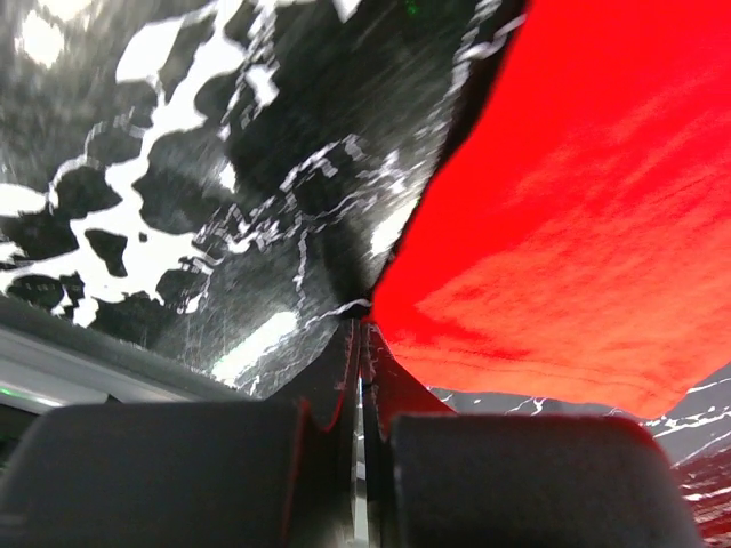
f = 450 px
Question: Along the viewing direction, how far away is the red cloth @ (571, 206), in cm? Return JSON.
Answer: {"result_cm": 12.8}

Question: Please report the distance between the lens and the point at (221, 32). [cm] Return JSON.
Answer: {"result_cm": 8.8}

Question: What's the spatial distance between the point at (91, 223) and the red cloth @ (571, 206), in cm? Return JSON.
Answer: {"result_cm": 13.0}

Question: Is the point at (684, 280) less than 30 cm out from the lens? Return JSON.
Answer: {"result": true}

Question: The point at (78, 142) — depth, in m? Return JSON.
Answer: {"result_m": 0.099}

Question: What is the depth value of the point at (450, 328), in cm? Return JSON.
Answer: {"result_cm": 15.7}

